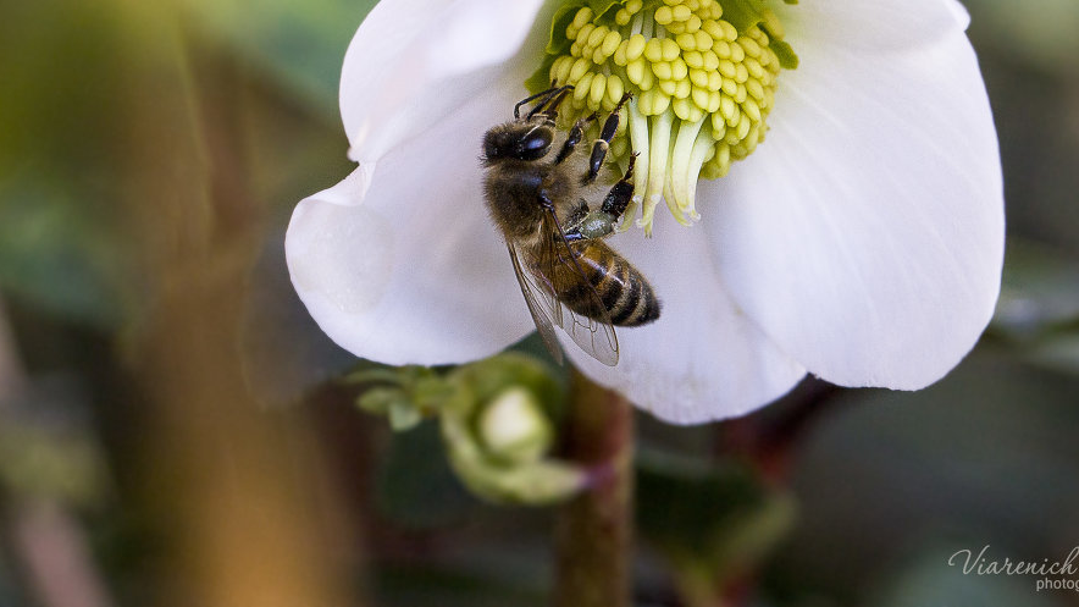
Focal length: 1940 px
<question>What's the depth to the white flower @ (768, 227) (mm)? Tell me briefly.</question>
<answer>The distance between the lens and the white flower @ (768, 227) is 111 millimetres.</answer>
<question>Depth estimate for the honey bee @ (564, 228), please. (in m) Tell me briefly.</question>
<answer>Along the camera's viewing axis, the honey bee @ (564, 228) is 0.113 metres out.</answer>
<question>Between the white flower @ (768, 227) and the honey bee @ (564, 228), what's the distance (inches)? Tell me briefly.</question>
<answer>The distance separating the white flower @ (768, 227) and the honey bee @ (564, 228) is roughly 0.5 inches.</answer>
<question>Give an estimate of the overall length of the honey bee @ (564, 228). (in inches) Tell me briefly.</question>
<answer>The true length of the honey bee @ (564, 228), not its pixel size, is 0.6 inches.</answer>
